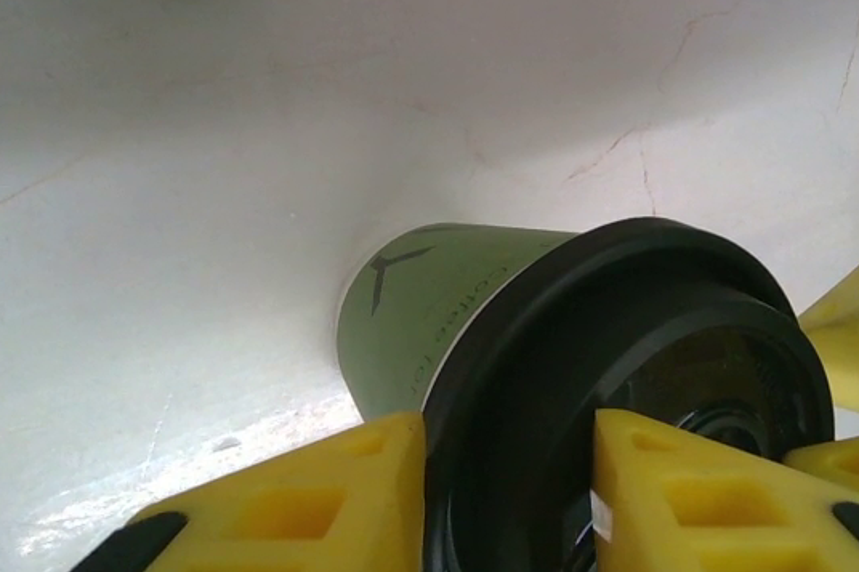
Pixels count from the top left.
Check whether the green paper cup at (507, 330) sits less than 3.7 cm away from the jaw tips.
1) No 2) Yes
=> 2
